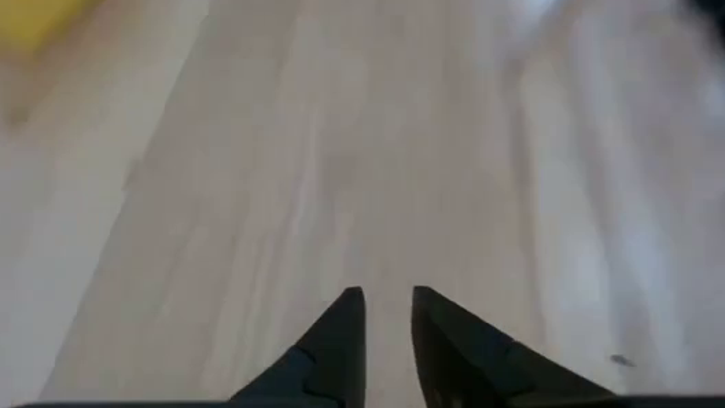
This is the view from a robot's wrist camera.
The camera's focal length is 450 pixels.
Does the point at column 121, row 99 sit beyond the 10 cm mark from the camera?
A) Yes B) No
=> A
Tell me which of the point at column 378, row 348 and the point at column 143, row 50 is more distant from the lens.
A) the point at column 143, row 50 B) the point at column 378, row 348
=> A
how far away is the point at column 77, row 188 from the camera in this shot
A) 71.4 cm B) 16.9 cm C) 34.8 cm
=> B
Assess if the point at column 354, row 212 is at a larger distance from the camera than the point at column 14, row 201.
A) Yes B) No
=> A
